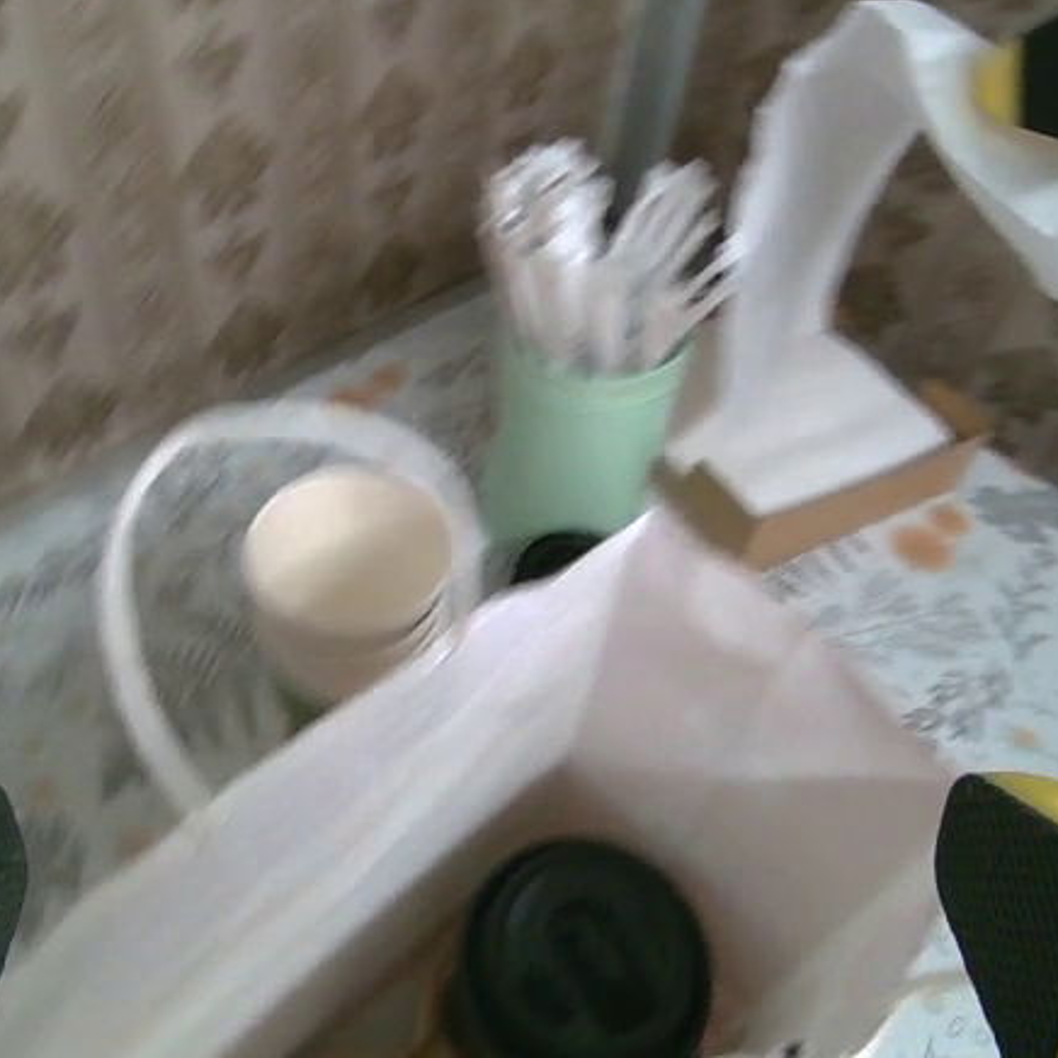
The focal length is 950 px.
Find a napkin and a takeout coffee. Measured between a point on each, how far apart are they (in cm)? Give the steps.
Napkin: pixel (937, 112), depth ~ 40.1 cm
Takeout coffee: pixel (578, 950), depth ~ 32.0 cm
Gap in the image plane ~ 35.7 cm
Depth gap = 40.1 - 32.0 = 8.1 cm
Straight-line distance = sqrt(gap in the image plane**2 + depth gap**2) = sqrt(35.7**2 + 8.1**2) = 36.6 cm
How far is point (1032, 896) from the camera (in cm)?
8.0
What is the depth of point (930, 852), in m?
0.24
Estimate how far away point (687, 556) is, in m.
0.27
